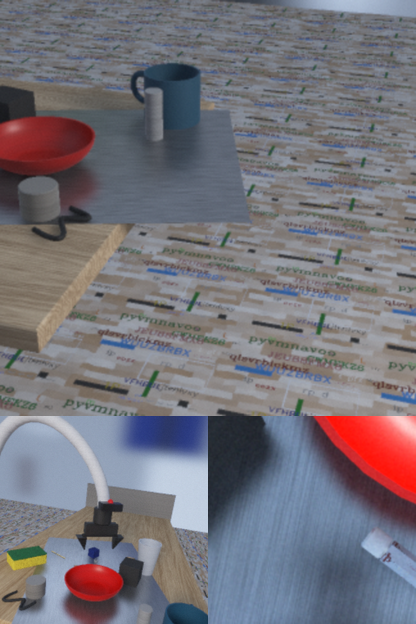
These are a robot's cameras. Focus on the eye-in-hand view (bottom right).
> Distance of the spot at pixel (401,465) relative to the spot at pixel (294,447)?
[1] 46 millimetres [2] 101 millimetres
[1]
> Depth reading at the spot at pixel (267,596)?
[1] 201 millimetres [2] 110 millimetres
[1]
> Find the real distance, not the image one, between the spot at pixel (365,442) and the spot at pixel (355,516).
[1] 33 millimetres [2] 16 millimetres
[1]
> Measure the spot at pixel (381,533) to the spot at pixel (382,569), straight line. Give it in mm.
16 millimetres
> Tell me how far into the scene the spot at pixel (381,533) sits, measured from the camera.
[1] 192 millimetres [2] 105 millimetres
[1]
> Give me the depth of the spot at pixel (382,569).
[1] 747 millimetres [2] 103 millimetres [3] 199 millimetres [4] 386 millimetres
[3]
